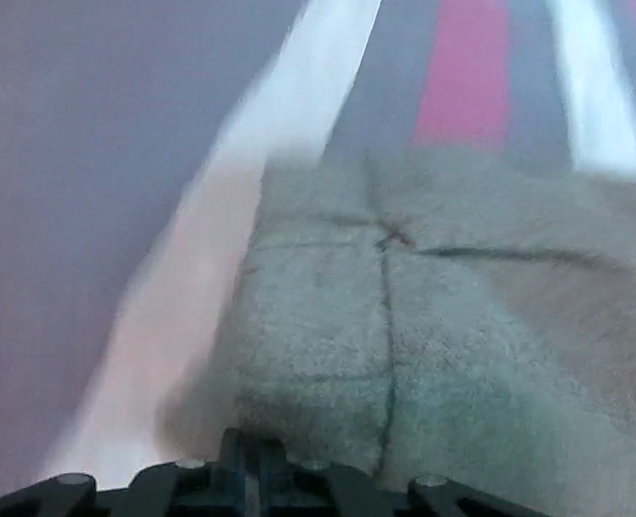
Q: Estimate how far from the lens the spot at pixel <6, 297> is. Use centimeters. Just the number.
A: 17.6
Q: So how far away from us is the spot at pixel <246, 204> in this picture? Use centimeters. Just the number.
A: 21.4
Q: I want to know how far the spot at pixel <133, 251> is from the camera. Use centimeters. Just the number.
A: 19.4
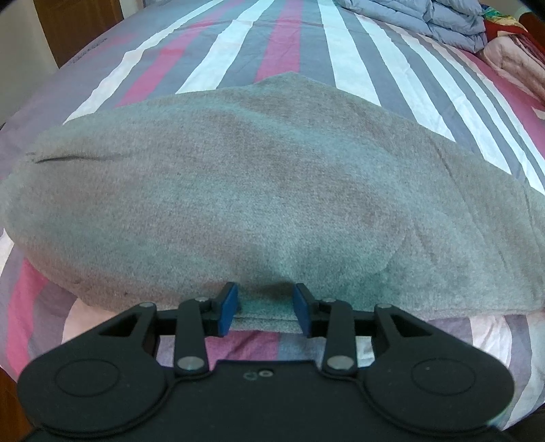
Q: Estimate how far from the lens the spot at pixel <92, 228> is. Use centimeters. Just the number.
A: 16.0
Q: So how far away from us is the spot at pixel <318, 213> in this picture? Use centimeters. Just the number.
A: 15.6
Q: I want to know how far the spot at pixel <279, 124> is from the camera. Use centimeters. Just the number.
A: 19.1
